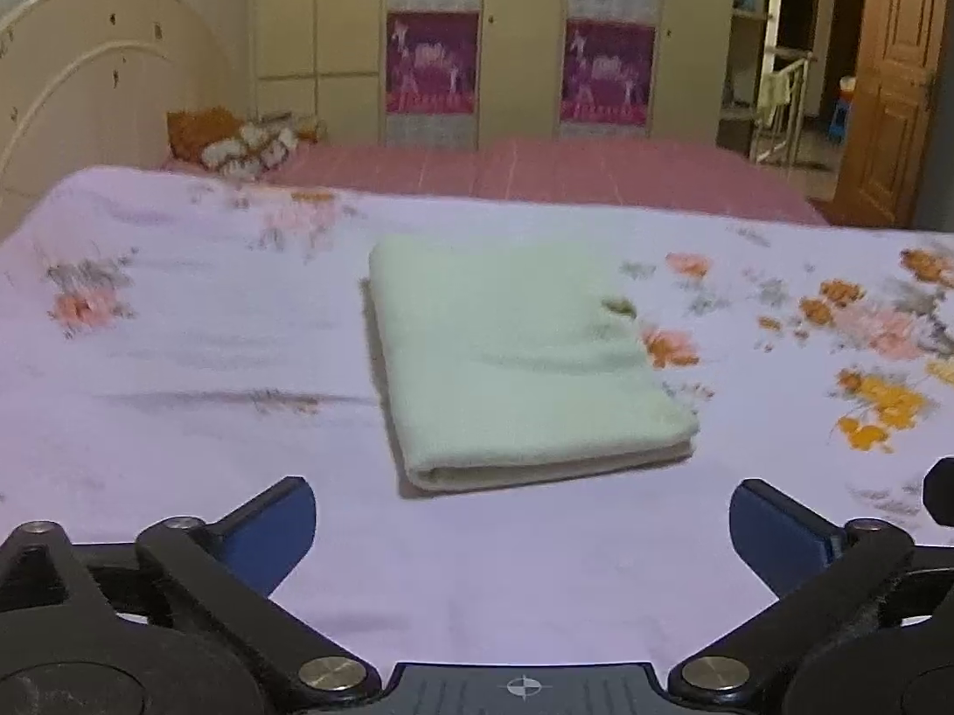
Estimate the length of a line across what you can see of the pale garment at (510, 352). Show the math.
True span ≈ 18.5 cm
Edges: (385, 371), (639, 333)
Span in the image = √((639 − 385)² + (371 − 333)²) = 257 px
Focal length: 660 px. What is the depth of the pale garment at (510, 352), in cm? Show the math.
Distance = focal length × true span / span in the image = 660 × 18.5 / 257 = 47.5 cm
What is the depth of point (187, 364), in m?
0.448
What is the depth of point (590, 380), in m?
0.443
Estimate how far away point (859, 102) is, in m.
3.301
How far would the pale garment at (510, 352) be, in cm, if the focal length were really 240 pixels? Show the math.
Distance = focal length × true span / span in the image = 240 × 18.5 / 257 = 17.3 cm
